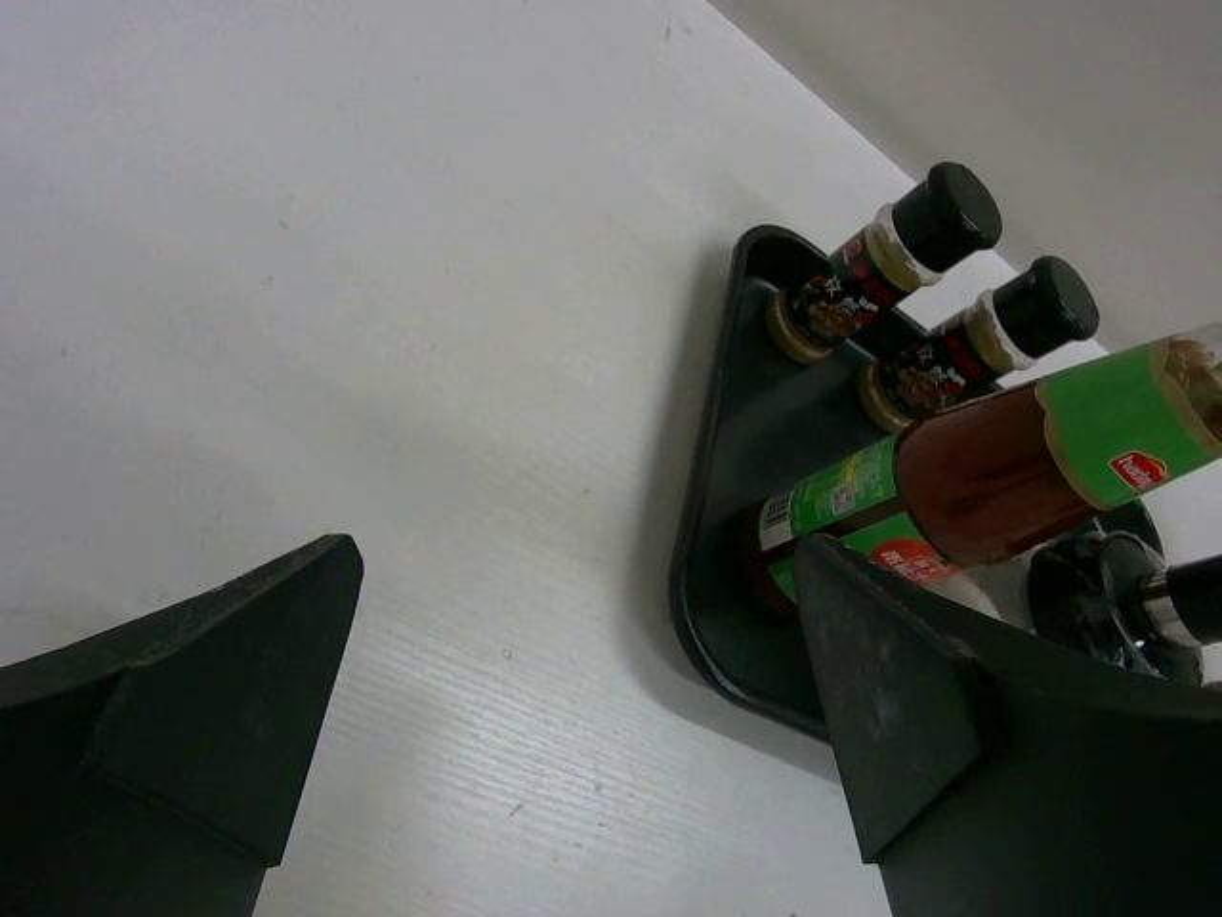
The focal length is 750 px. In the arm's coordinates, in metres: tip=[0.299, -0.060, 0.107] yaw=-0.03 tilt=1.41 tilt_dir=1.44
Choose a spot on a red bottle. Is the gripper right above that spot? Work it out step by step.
Red bottle: at (1012, 469)
Going straight down, the gripper lands at: (412, 654)
Error right in the image ≈ 0.130 m
Error up in the image ≈ 0.044 m
Image right, in the arm's axes = (cos(yaw), sin(yaw)) = (cos(-0.03), sin(-0.03)) = (1.000, -0.030)
Image up, in the arm's axes = (-sin(yaw), cos(yaw)) = (0.030, 1.000)
Move = error right * image right + error up * image up = 0.130 * (1.000, -0.030) + 0.044 * (0.030, 1.000) = (0.131, 0.040) m
Goal = tip + move = (0.299, -0.060) + (0.131, 0.040) = (0.430, -0.020) m
Length of the move = sqrt(0.131^2 + 0.040^2) = 0.137 m
Lined up (within 0.02 m)? 0.137 >= 0.02, so no
